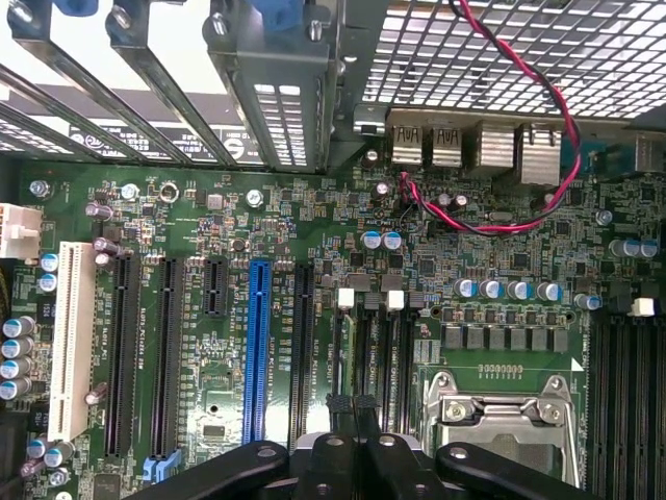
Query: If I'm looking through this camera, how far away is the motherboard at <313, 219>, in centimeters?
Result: It's roughly 19.6 cm from the lens.
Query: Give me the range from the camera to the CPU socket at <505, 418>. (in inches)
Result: Roughly 7.5 in from the viewpoint.
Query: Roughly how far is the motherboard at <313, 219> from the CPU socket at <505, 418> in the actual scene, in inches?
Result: About 5.1 in.
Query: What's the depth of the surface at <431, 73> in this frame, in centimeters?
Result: 13.3 cm from the camera.
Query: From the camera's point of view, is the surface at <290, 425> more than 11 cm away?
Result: Yep
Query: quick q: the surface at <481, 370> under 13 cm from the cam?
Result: Nope
